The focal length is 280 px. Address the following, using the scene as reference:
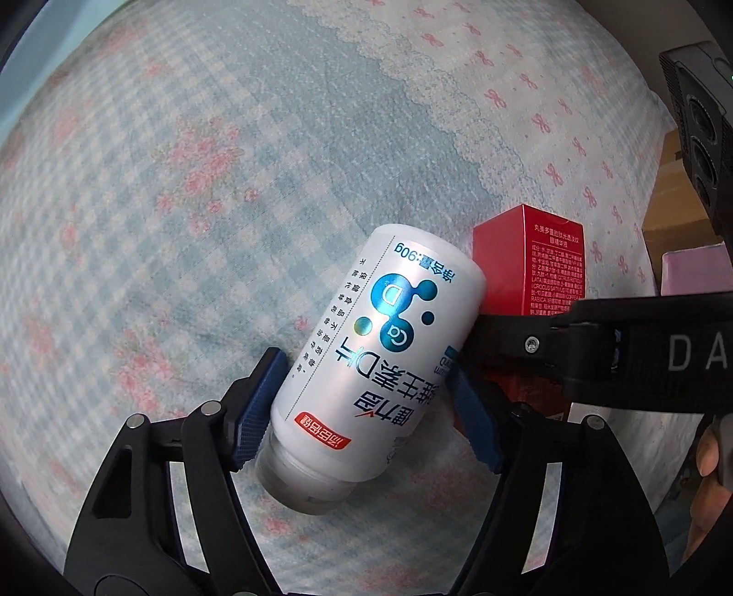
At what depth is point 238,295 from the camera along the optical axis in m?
0.110

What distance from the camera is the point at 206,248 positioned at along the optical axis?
0.109 metres

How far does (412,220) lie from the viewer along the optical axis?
4.91 inches

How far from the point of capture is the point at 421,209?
0.126 meters

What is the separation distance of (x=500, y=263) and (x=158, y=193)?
0.525 ft

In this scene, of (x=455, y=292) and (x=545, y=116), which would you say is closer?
(x=455, y=292)

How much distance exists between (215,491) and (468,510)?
15.2cm

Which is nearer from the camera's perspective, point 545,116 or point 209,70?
point 209,70

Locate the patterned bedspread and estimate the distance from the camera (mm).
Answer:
[184,182], 108 mm

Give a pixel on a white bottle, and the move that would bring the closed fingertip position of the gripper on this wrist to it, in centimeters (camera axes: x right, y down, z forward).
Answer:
(380, 361), offset (0.4, -1.2, -5.3)

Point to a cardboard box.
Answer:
(678, 197)

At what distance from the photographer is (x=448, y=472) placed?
12.0 centimetres

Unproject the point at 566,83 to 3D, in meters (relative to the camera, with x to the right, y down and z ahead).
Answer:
(0.177, -0.175, 0.156)

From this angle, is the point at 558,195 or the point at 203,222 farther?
the point at 558,195

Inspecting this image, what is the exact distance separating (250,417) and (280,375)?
27mm

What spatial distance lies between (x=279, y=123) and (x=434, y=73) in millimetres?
98

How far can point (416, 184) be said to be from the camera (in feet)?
0.414

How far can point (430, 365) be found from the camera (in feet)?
0.267

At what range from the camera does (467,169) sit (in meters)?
0.132

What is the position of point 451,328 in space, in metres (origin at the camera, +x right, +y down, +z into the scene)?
(0.026, 0.014, 0.082)
